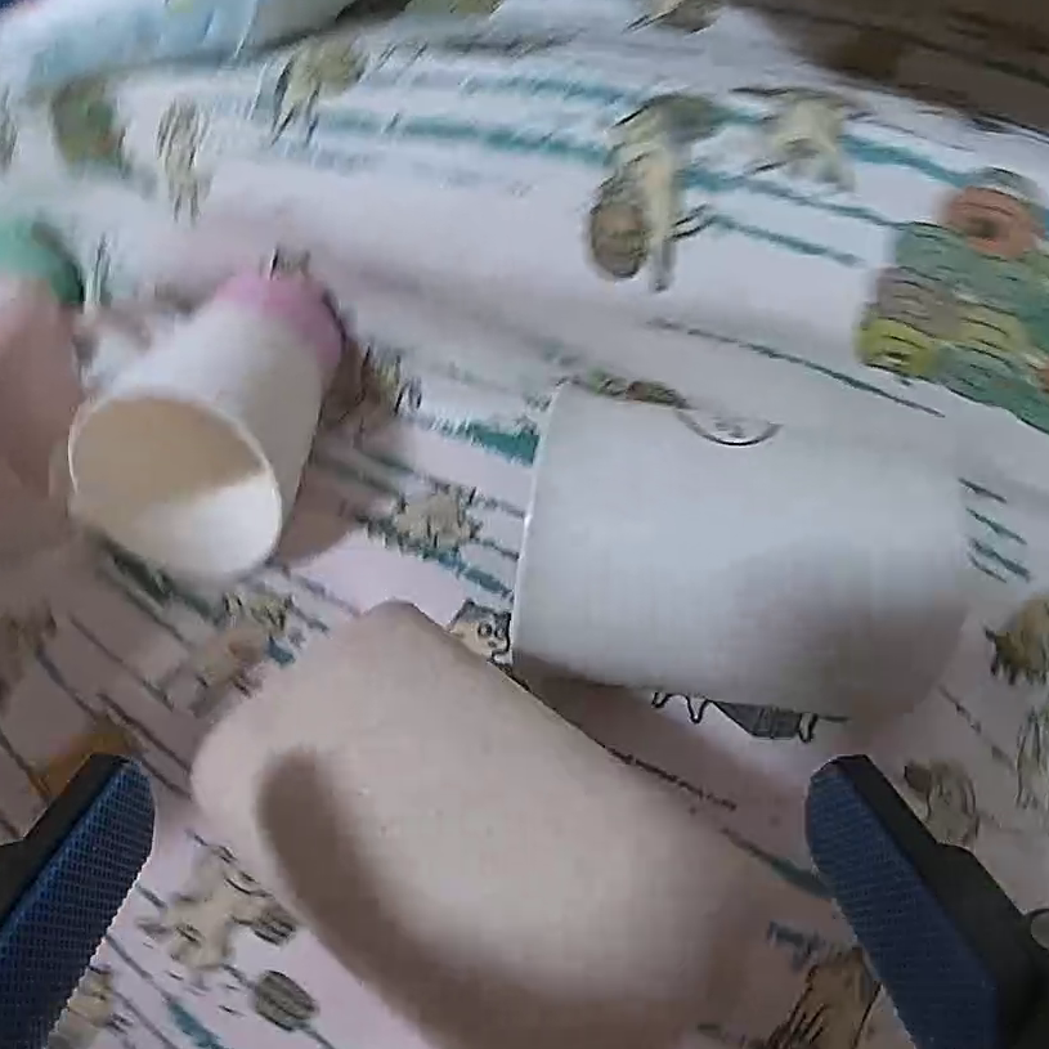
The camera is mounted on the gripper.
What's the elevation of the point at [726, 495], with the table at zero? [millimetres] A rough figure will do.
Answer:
73
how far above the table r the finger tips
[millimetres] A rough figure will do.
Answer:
79
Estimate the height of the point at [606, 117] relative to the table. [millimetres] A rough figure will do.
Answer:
138
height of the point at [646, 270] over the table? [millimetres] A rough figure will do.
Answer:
99
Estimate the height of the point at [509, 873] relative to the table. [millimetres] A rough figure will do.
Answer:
67
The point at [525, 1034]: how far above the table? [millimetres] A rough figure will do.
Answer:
61
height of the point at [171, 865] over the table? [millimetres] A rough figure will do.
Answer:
0
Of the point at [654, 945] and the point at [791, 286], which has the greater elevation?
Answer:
point at [791, 286]
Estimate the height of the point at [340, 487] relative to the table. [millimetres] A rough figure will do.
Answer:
0
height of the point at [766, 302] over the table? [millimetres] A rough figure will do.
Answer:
99
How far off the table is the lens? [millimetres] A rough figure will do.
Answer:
195
